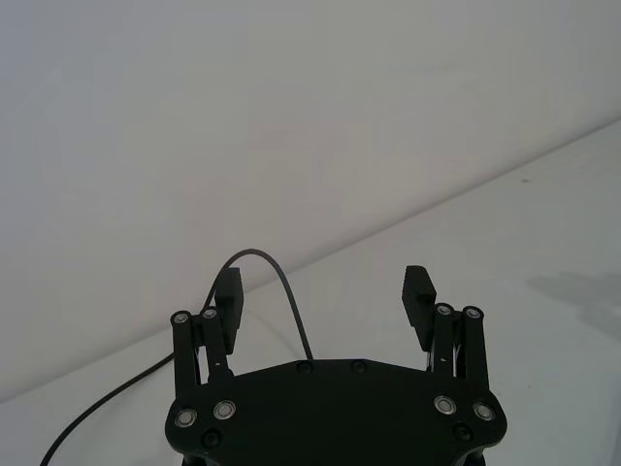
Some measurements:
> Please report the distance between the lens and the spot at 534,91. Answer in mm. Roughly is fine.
569 millimetres
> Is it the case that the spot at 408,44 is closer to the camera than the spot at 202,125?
No
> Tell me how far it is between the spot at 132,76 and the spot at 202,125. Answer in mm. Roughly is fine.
68 millimetres
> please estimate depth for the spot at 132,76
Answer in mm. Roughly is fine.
312 millimetres
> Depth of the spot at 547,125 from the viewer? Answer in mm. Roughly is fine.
615 millimetres
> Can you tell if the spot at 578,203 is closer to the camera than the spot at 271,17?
No
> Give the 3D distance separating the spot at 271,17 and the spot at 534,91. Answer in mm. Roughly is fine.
432 millimetres
